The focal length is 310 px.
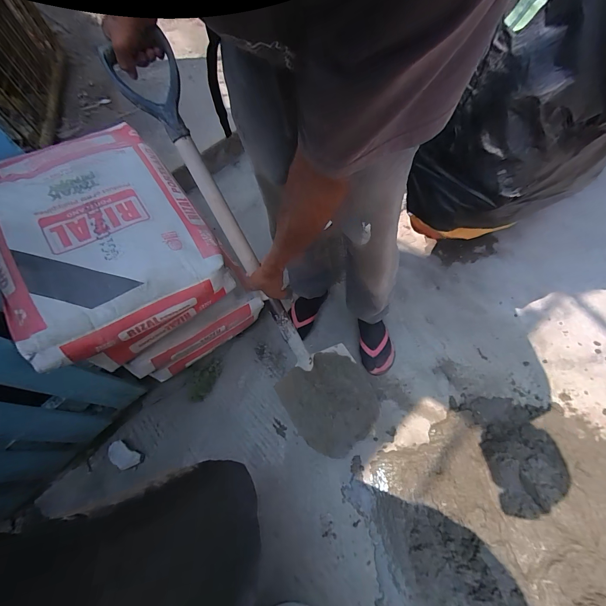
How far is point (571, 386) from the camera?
0.940 meters

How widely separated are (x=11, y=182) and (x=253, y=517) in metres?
0.930

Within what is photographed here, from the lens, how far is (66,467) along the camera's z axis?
1008 mm

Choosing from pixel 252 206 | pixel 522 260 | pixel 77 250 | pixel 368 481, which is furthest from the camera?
pixel 252 206

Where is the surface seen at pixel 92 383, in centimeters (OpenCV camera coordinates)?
(-56.8, 21.7, 83.3)

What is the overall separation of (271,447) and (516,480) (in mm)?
660

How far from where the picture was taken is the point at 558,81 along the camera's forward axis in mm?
541

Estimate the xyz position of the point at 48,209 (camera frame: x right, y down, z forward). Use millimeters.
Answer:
(-572, -210, 692)

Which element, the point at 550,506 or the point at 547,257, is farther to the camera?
the point at 547,257

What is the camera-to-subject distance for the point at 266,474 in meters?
0.916

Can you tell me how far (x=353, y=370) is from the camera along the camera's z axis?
0.833m

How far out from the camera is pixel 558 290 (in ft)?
3.538

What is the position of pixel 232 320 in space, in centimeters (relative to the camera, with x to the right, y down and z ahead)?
(-21.9, 5.5, 95.4)

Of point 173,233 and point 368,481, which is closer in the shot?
point 173,233

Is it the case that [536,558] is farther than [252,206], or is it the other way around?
[252,206]

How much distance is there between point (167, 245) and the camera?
690mm

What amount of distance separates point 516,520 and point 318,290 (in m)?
0.795

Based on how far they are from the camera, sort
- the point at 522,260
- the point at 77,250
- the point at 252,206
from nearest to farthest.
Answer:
1. the point at 77,250
2. the point at 522,260
3. the point at 252,206

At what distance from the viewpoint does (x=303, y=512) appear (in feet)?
2.833

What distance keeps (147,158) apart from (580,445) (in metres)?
1.416

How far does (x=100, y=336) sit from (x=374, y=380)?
775 millimetres

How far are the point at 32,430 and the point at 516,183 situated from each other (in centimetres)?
136.0

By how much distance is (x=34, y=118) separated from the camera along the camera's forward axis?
1346 millimetres
